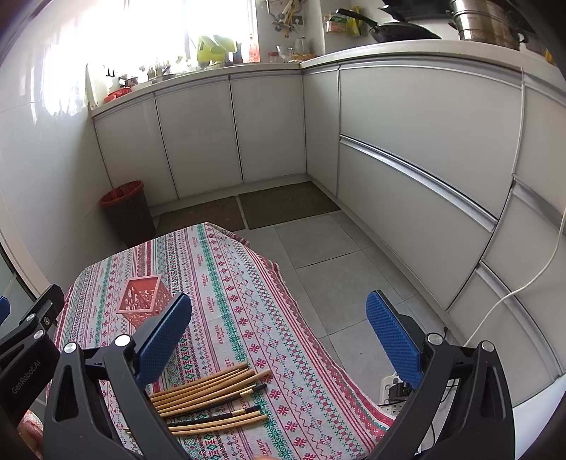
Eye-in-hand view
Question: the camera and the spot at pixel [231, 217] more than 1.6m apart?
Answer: no

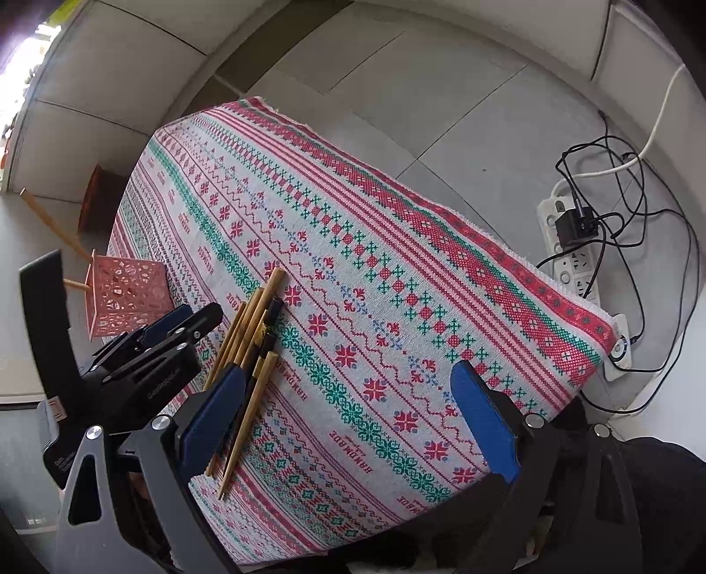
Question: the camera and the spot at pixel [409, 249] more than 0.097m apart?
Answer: yes

